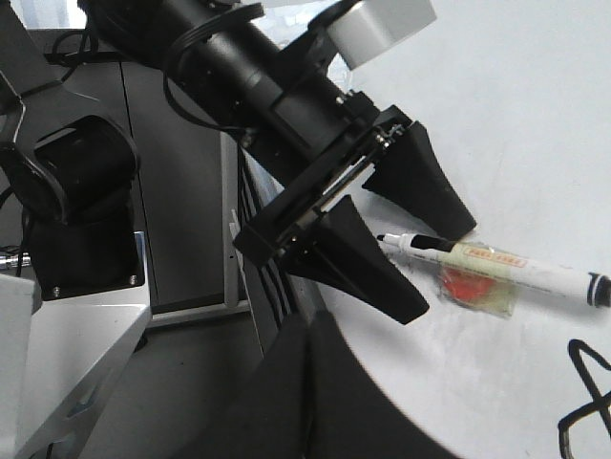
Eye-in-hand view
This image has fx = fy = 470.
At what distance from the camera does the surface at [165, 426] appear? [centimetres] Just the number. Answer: 121.8
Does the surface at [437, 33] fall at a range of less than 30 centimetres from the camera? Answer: no
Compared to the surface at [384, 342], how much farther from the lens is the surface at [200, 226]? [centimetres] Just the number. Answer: 93.4
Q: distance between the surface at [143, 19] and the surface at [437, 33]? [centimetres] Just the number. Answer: 24.8
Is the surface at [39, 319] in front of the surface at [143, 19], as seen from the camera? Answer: no
